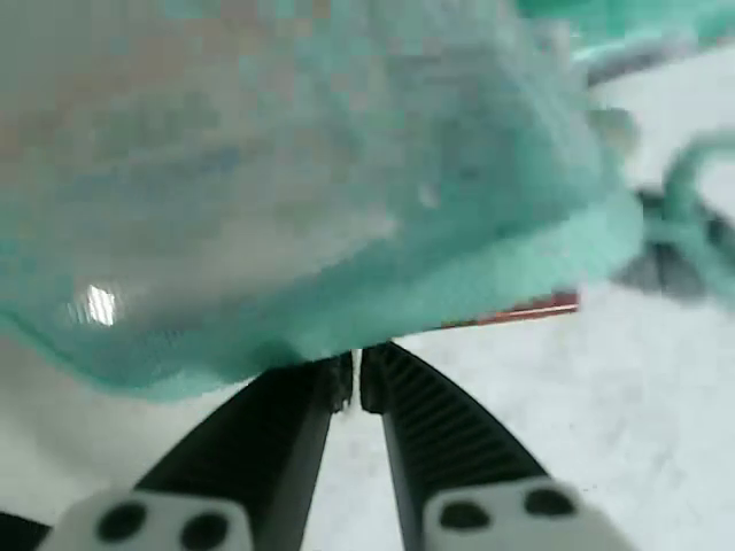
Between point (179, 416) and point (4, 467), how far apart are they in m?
0.098

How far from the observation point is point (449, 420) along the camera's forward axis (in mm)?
103

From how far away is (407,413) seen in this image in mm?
105

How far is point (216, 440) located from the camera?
9.8 cm

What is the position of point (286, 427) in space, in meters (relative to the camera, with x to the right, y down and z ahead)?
(-0.019, 0.030, 0.103)

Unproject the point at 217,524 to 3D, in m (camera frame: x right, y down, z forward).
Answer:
(-0.023, 0.036, 0.075)

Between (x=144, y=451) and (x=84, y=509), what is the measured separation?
0.450 ft

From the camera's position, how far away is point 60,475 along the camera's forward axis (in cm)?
21.5

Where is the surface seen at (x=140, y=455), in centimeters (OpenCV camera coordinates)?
(-9.2, 6.9, 20.1)

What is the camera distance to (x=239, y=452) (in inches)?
3.73

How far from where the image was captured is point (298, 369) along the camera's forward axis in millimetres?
124

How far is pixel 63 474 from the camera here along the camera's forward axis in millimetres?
215

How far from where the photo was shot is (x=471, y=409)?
106 mm

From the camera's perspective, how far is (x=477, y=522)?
0.076 meters
